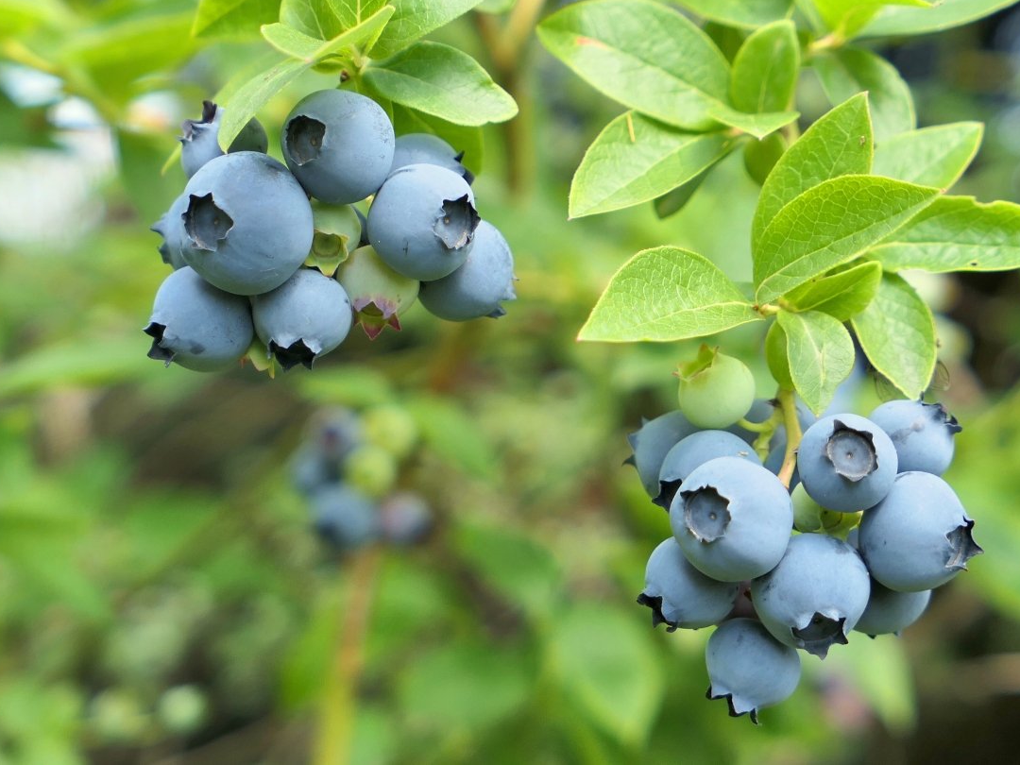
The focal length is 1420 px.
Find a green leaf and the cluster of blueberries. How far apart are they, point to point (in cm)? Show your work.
Green leaf: at (641, 58), depth ≈ 18.3 cm
Cluster of blueberries: at (317, 237), depth ≈ 16.2 cm
Gap across the image ≈ 4.6 cm
Depth gap = 18.3 - 16.2 = 2.1 cm
Total distance = √(gap across the image² + depth gap²) = √(4.6² + 2.1²) = 5.1 cm
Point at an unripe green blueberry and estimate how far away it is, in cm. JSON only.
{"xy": [377, 290], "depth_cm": 16.3}
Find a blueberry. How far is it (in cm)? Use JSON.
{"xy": [246, 224], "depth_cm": 15.0}
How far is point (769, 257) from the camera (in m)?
0.17
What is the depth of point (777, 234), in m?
0.16
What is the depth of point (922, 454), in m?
0.17
